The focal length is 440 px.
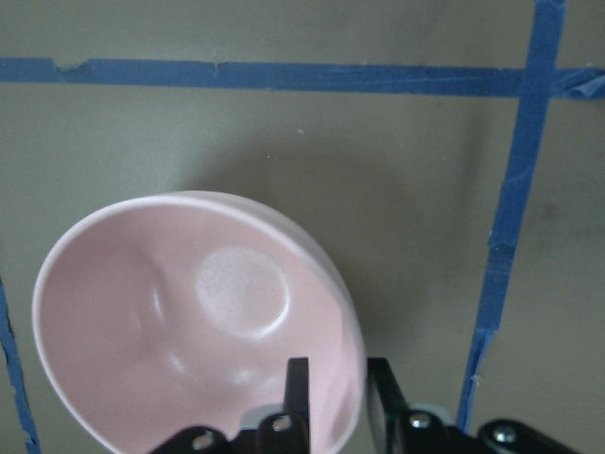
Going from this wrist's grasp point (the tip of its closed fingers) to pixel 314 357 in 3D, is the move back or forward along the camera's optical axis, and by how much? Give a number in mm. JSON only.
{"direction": "forward", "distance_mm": 26}

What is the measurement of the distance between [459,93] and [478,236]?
57 mm

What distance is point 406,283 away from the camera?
188 mm

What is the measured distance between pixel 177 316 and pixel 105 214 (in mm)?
65

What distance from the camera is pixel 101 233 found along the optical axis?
159mm

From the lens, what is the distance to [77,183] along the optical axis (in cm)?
19.8

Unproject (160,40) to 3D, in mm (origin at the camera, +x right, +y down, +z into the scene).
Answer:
(-56, -73, 170)

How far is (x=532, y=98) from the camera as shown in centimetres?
15.5

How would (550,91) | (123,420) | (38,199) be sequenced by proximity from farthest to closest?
(38,199) → (123,420) → (550,91)

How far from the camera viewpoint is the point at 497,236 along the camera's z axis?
174 millimetres

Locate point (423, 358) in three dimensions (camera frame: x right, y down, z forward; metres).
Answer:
(0.054, 0.059, 0.198)

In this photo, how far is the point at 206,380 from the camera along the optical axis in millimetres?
197

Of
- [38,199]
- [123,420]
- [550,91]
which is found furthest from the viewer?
[38,199]

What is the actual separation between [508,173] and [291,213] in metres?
0.09

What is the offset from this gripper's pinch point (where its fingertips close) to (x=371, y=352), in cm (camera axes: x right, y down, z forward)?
(1.9, -0.1, 4.2)

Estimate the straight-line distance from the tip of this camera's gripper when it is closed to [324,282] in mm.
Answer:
40

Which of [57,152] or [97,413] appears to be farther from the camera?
[57,152]

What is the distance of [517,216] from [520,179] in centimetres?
1.5

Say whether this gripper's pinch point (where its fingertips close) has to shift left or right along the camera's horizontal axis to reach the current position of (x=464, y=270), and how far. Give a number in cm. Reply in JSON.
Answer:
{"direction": "right", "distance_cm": 5.4}

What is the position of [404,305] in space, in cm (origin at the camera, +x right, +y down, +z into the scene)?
(4.4, 3.3, 19.1)

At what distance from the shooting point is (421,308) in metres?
0.19

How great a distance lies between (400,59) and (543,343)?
0.433 feet

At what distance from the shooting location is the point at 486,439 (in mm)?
103

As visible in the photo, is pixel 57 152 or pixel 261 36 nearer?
pixel 261 36

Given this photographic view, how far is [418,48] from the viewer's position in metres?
0.16

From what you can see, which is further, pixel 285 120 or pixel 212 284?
pixel 212 284
